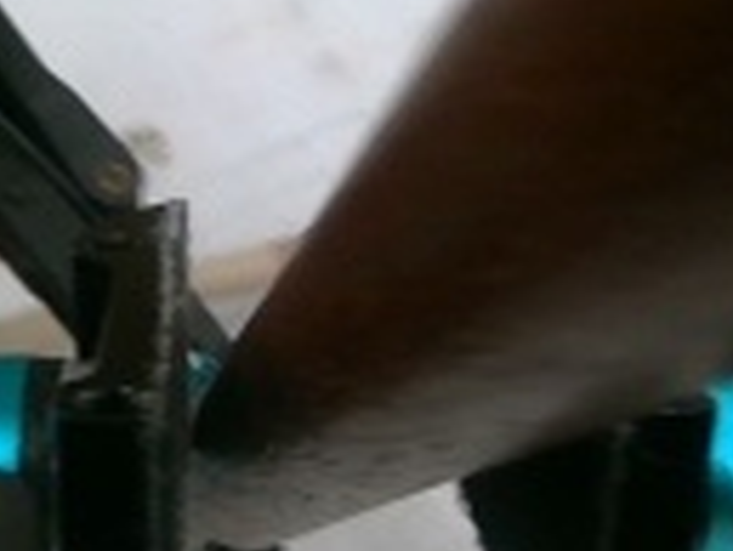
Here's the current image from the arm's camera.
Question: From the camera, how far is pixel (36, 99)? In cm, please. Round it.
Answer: I'd estimate 20 cm.

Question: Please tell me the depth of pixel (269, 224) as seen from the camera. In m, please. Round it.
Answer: 0.40 m, roughly.

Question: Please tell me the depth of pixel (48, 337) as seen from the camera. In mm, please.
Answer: It's roughly 378 mm from the lens.

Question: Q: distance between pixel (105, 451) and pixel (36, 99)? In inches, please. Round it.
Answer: Estimated: 5 in.

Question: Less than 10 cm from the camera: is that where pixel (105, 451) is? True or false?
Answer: true

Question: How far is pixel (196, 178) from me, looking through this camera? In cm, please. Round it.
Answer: 42 cm, roughly.

